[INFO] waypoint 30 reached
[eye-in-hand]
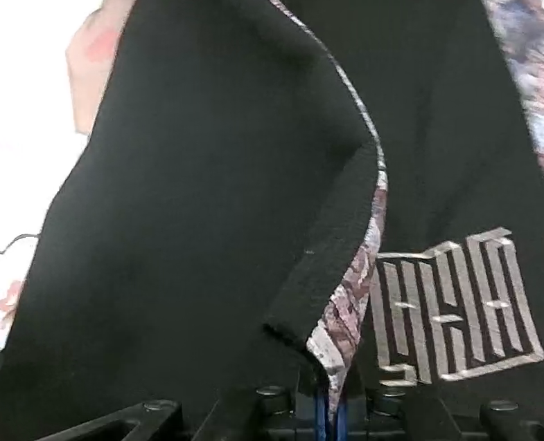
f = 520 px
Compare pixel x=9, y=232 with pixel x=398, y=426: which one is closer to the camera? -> pixel x=398, y=426
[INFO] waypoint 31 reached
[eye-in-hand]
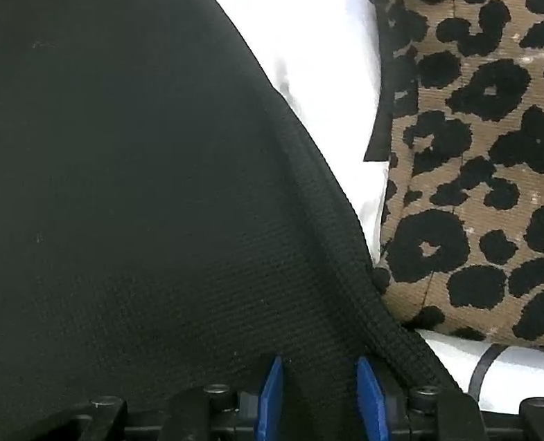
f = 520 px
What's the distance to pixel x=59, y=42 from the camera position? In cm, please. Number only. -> 27.7
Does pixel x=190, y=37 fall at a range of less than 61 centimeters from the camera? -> yep
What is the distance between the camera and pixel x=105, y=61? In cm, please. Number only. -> 25.6
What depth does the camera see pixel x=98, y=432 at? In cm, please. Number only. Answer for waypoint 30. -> 7.8
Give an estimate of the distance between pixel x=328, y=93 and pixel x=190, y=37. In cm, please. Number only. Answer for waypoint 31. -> 7.9
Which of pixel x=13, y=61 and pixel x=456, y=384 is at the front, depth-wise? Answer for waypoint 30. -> pixel x=456, y=384
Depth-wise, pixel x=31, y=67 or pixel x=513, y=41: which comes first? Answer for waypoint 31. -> pixel x=513, y=41
